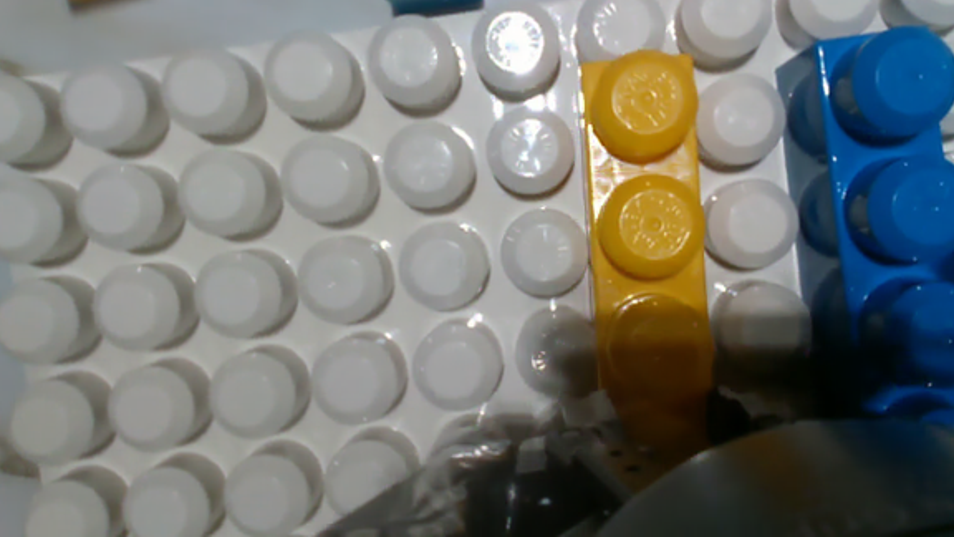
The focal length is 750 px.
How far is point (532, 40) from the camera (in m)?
0.226
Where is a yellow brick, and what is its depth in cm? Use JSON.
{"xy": [638, 88], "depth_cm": 17.8}
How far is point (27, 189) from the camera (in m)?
0.229
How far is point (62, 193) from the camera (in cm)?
23.4
